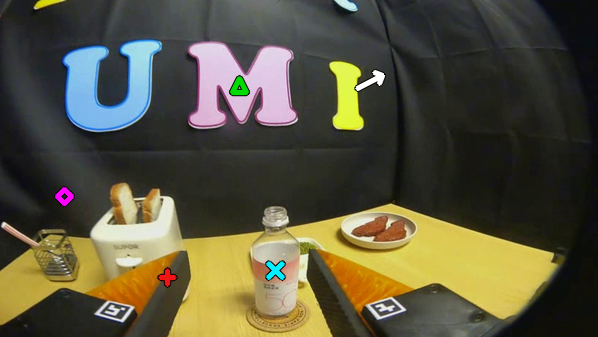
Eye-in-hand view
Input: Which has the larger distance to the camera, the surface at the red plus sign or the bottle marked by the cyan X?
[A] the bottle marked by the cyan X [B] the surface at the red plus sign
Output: A
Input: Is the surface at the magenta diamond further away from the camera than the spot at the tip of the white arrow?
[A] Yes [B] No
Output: B
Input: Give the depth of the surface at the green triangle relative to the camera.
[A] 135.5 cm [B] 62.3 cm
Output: B
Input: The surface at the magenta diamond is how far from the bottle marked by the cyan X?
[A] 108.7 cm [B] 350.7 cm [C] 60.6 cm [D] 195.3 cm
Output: C
